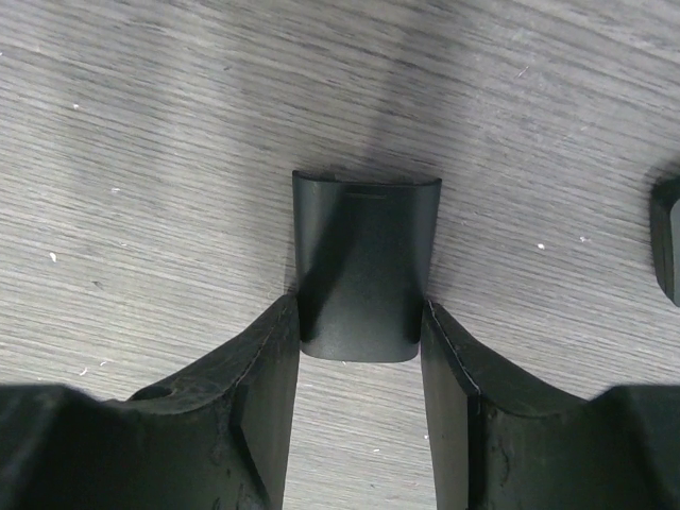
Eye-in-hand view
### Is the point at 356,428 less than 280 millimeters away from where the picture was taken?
yes

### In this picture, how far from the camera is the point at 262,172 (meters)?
0.125 meters, roughly.

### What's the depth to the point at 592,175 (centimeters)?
Roughly 11.6 centimeters.

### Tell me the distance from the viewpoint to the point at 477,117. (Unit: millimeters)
Depth: 111 millimeters.

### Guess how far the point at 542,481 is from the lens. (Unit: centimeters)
4.8 centimeters or so.

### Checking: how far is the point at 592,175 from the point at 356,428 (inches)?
Around 5.2 inches.

